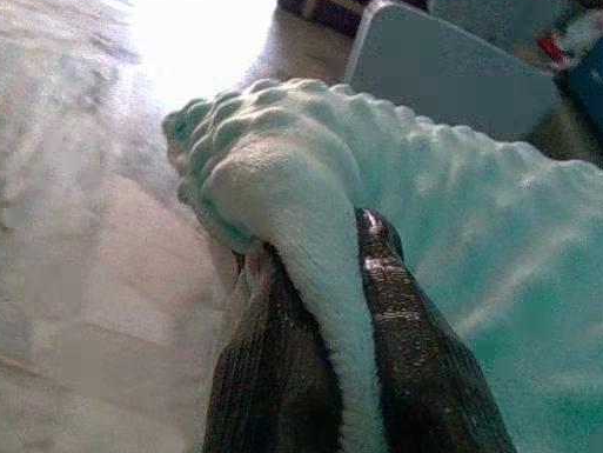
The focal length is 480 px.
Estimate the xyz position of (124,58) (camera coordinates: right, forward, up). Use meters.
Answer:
(-0.513, 1.371, 0.486)

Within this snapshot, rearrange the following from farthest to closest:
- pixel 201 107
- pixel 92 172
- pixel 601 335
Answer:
1. pixel 92 172
2. pixel 201 107
3. pixel 601 335

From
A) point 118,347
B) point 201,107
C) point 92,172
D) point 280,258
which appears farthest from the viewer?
point 92,172

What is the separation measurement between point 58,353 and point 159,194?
403 mm

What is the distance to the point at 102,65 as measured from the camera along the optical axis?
1.315 meters

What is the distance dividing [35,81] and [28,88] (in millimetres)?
35

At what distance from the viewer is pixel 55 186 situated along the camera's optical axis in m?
0.992

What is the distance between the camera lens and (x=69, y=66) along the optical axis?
1.260m

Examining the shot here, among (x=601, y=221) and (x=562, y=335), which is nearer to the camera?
(x=562, y=335)

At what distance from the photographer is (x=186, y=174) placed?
12.4 cm

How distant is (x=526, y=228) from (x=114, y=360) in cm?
83.7

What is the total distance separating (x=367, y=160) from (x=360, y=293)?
63 mm

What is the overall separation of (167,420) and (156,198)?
0.476m

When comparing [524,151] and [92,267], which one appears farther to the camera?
[92,267]

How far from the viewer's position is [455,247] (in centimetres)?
11.8

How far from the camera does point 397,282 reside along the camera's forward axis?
0.224 feet

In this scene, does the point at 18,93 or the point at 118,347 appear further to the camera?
the point at 18,93

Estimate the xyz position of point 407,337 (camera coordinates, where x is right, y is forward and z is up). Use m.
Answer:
(0.013, 0.061, -0.014)

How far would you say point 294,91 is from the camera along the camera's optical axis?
135 mm

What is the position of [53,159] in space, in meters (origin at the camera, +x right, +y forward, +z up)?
(-0.539, 1.036, 0.145)

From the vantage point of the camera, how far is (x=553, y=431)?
0.289 feet

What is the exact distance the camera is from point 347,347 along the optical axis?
6.1 centimetres
